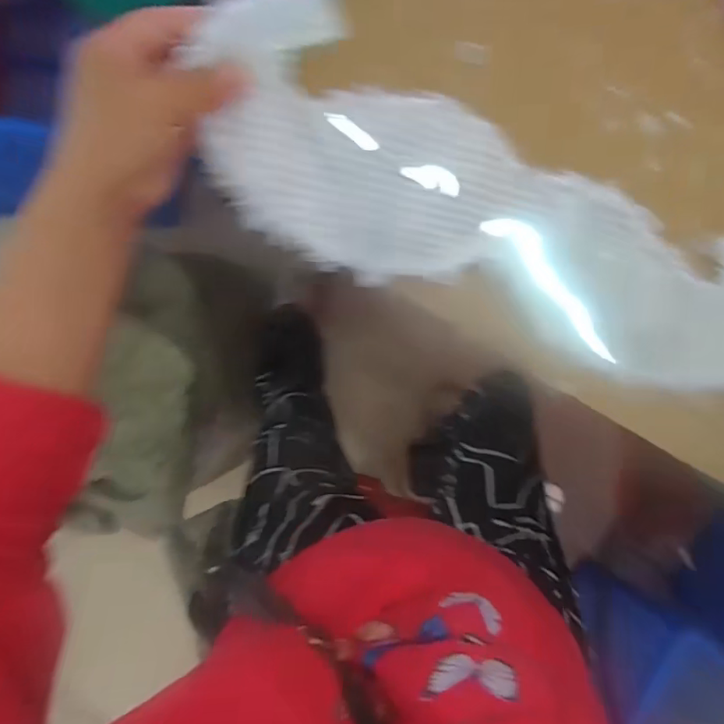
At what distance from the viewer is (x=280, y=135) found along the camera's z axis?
12.78 inches

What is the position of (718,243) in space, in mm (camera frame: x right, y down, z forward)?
(280, -93, 388)

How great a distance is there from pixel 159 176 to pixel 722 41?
0.450m

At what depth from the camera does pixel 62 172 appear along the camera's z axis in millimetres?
278

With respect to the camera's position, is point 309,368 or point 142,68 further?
point 309,368

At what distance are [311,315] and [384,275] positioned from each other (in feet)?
2.716

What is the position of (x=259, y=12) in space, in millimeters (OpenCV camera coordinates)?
(-53, -190, 303)

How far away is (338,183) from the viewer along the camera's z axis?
13.60 inches

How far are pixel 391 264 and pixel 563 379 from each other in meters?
0.158

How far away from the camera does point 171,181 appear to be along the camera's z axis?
0.314m

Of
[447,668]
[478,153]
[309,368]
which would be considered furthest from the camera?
[309,368]

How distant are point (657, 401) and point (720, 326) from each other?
7.9cm

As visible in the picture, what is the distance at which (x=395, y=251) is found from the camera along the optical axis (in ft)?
1.221

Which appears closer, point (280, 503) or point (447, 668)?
point (447, 668)

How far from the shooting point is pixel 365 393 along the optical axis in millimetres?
1294

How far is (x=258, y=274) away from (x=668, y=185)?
0.854 metres

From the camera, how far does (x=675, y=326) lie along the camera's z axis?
0.386 meters

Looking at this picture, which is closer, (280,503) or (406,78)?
(406,78)

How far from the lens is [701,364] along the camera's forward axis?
0.390m

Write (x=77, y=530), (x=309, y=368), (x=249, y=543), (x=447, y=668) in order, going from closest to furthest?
1. (x=447, y=668)
2. (x=249, y=543)
3. (x=77, y=530)
4. (x=309, y=368)

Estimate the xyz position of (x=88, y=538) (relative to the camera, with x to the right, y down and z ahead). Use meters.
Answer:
(-0.403, 0.266, 0.880)

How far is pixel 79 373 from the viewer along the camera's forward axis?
30.0 cm

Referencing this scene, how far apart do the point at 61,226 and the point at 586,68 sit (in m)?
0.416
